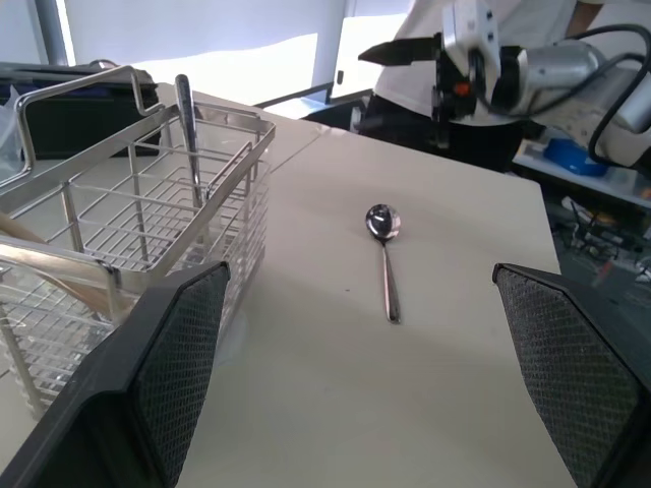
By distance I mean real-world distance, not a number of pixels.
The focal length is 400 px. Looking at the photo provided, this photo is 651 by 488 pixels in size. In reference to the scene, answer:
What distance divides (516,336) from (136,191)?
258 mm

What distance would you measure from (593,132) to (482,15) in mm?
143

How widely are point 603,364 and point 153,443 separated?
72mm

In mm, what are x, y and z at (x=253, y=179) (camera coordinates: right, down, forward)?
(-50, -46, 279)

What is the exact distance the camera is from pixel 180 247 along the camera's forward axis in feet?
0.539

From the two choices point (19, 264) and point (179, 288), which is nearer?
point (179, 288)

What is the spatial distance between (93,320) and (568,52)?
0.404 meters

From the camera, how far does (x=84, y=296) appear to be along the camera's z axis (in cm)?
17.0

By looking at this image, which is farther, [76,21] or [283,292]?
[76,21]

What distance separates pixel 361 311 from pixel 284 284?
0.236 ft

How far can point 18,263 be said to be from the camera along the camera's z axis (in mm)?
148

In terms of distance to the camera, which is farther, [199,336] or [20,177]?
[20,177]

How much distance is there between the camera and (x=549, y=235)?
0.521m

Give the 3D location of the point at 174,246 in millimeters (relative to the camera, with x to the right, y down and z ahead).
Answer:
(-60, 0, 159)

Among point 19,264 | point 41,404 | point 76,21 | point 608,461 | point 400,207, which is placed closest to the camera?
point 608,461

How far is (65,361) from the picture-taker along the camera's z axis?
0.196m

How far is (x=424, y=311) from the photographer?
0.354 meters

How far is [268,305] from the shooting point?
0.333 meters

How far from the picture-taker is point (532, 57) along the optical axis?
339 mm

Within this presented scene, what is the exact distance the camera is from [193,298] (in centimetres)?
7.9

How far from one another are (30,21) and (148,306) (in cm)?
95.4

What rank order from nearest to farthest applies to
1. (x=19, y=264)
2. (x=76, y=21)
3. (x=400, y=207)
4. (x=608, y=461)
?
(x=608, y=461), (x=19, y=264), (x=400, y=207), (x=76, y=21)

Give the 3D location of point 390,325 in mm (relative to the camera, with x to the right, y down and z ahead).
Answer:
(52, 66, 334)
